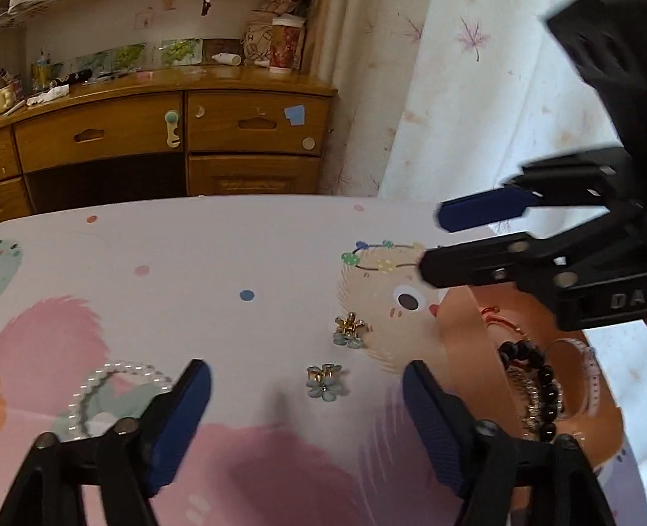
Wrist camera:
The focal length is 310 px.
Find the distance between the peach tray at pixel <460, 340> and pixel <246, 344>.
0.148 m.
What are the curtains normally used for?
covering a window
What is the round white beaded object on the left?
a pearl-like bracelet
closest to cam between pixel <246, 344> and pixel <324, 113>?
Pixel <246, 344>.
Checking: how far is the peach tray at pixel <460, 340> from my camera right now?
0.200 m.
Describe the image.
Black gripper jaws with blue pads reach over a cartoon-patterned table holding a beaded bracelet, two small flower-shaped clips and an orange container of jewelry, with a wooden desk and pale curtains behind.
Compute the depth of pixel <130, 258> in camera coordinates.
0.225 m.
